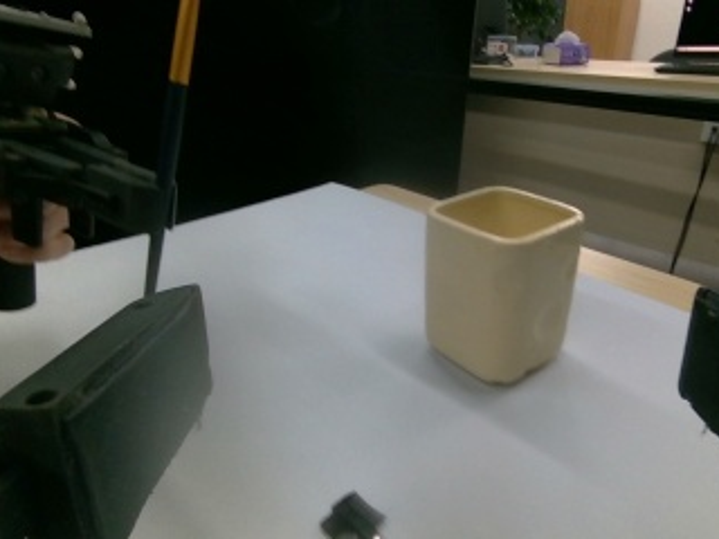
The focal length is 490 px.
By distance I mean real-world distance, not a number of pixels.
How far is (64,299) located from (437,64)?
1.097 metres

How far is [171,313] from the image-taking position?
0.236 ft

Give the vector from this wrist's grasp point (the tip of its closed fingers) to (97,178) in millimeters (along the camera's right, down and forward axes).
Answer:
(-135, -47, 117)

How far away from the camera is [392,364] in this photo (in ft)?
1.166

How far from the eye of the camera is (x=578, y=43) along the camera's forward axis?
164.1 centimetres

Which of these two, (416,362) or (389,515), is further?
(416,362)

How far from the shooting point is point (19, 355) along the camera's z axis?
391 millimetres

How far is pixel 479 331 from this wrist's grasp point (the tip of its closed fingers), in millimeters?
207

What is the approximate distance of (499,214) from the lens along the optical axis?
35.4 cm

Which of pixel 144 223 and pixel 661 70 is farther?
pixel 661 70

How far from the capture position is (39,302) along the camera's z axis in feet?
1.527

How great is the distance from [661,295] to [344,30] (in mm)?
858

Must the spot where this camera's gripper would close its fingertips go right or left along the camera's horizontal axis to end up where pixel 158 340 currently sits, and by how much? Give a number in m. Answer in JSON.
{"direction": "left", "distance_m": 0.045}

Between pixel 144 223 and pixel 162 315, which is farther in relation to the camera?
pixel 144 223

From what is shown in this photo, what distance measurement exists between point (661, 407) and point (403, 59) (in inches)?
42.05

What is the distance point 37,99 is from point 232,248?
0.956 ft

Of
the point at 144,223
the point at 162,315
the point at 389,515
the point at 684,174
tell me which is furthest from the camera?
the point at 684,174

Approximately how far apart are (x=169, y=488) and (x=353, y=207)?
0.440 m

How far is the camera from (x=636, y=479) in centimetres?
25.3

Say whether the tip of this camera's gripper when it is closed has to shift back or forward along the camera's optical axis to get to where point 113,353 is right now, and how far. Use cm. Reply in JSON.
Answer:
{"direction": "back", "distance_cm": 5.0}

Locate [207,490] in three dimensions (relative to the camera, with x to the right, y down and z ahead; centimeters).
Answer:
(-8.1, 11.9, 27.0)

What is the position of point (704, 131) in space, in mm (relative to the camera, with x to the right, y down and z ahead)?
(916, -368, 1214)

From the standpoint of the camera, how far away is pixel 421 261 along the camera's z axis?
49.9 centimetres

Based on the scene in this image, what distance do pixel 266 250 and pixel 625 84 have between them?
123.1 cm

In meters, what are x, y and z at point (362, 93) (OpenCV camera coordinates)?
(0.010, -0.402, 1.111)

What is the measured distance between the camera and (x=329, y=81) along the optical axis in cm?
103.9

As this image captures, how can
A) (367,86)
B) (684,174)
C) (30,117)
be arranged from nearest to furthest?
(30,117) < (367,86) < (684,174)
